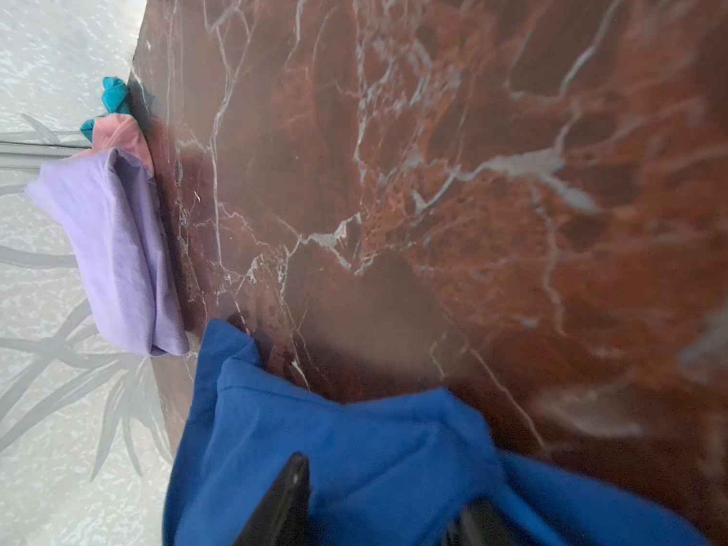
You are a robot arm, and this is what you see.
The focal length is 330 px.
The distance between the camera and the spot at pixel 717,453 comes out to 0.06m.
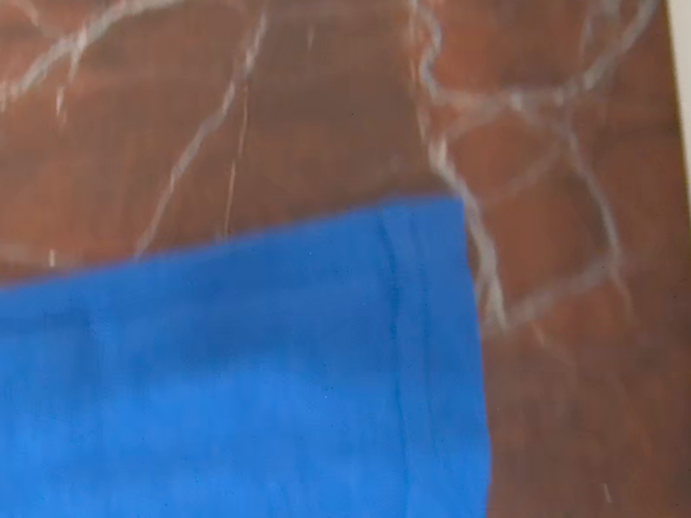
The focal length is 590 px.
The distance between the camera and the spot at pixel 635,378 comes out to 0.17m.
